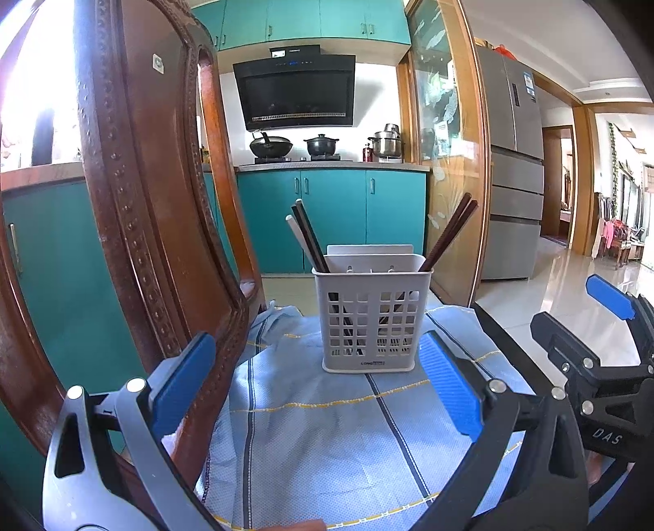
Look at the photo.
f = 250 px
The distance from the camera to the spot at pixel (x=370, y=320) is 30.2 cm.
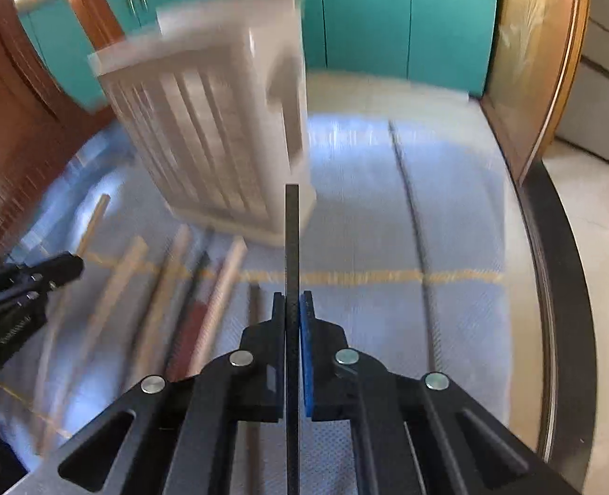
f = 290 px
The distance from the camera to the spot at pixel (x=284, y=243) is 22.1 cm.
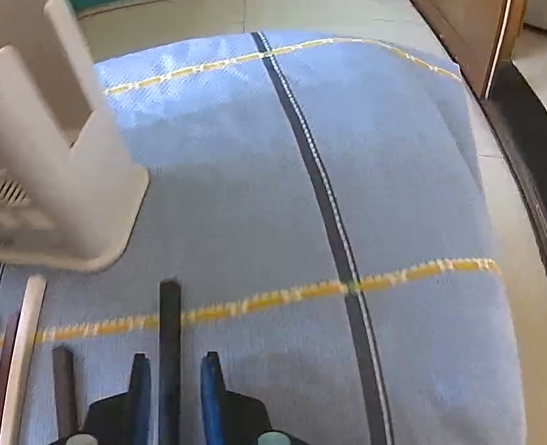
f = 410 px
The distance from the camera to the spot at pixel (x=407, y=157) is 18.8 cm.
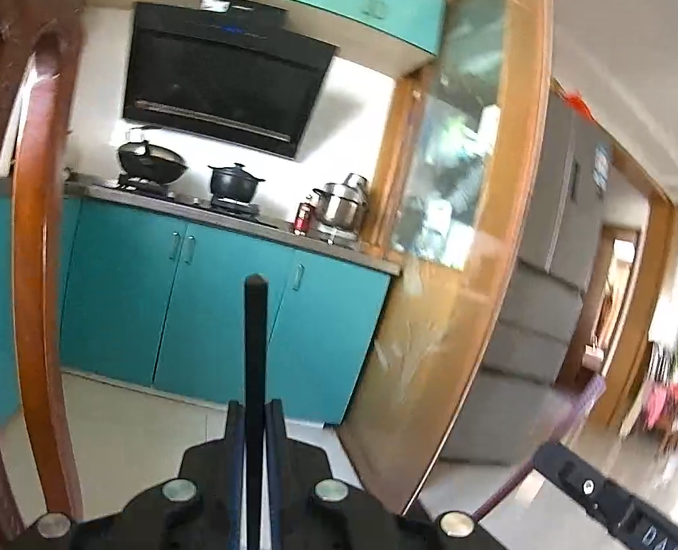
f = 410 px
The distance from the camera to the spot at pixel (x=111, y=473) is 95.6 cm.
